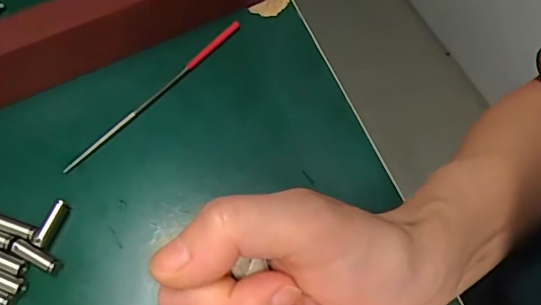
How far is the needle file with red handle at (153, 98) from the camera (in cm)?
27.7
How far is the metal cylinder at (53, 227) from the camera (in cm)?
23.5
